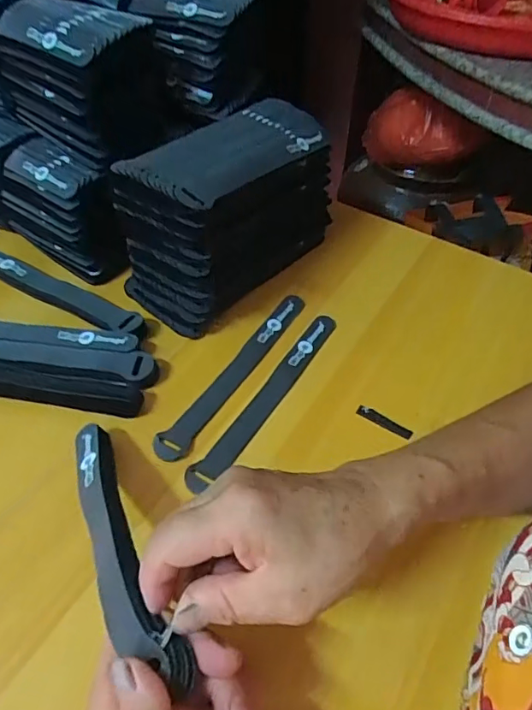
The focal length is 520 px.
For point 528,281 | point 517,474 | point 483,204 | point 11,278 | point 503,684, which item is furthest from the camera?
point 483,204

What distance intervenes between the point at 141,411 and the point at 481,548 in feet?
0.839

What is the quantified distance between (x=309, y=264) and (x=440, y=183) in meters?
0.591

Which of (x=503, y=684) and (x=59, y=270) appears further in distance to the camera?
(x=59, y=270)

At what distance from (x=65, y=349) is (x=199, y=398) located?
117 millimetres

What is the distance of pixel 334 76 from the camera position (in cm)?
101.1

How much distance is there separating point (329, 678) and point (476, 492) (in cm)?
13.3

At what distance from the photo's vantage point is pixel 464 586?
32.0 centimetres

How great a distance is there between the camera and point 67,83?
399 millimetres

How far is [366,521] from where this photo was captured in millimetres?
234

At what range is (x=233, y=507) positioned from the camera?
21.9 cm

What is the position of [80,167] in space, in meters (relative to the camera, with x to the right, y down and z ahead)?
(-0.161, -0.163, 0.448)

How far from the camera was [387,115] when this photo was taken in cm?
95.8

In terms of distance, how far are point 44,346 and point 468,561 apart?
13.74 inches

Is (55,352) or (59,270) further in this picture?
(59,270)

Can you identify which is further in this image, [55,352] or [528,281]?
[528,281]

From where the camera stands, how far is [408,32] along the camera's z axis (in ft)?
2.367

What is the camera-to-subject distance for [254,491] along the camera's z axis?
0.221 meters

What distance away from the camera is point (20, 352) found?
16.22 inches

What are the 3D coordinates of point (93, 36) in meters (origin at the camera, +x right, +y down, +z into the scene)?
(-0.131, -0.241, 0.391)

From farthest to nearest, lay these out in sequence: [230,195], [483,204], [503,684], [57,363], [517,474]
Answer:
1. [483,204]
2. [57,363]
3. [230,195]
4. [517,474]
5. [503,684]

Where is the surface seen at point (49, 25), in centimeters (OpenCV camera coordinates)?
(-16.7, -25.3, 39.7)

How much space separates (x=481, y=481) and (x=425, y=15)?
67.9 cm
